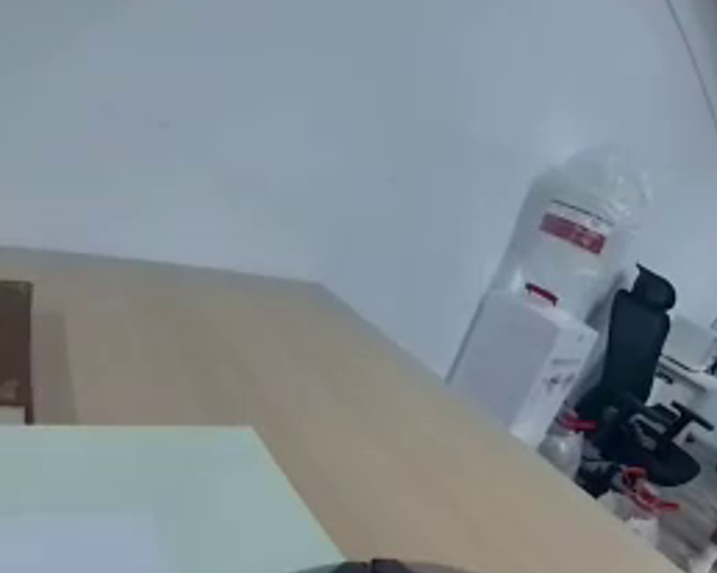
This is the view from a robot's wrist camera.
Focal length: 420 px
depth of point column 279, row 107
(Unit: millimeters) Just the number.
739

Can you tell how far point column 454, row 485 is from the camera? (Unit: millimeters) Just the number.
373

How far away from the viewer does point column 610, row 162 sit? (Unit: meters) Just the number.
1.081

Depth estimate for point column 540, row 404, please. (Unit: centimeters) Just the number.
119.8

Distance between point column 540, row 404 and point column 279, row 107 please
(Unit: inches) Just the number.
42.7

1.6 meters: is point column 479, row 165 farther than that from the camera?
No

